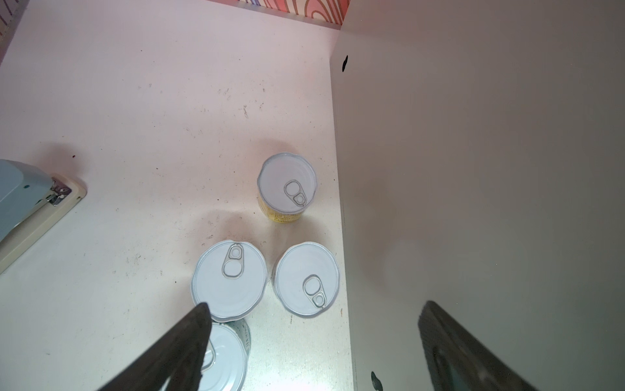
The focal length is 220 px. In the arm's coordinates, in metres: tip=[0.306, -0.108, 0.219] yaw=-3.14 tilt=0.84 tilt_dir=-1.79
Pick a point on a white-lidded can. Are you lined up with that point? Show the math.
White-lidded can: at (307, 277)
Where the gripper would land if it went straight down: (277, 293)
Offset right in the image: about 0.031 m
Offset up in the image: about 0.015 m
Image right, in the arm's axes = (cos(yaw), sin(yaw)) = (cos(-3.14), sin(-3.14)) = (-1.000, -0.002)
Image up, in the arm's axes = (-sin(yaw), cos(yaw)) = (0.002, -1.000)
Move = offset right * image right + offset up * image up = 0.031 * (-1.000, -0.002) + 0.015 * (0.002, -1.000) = (-0.031, -0.015) m
Target = tip + move = (0.306, -0.108) + (-0.031, -0.015) = (0.275, -0.123) m
Distance to move = sqrt((-0.031)^2 + (-0.015)^2) = 0.034 m
Lined up (within 0.02 m)? 0.034 >= 0.02, so no
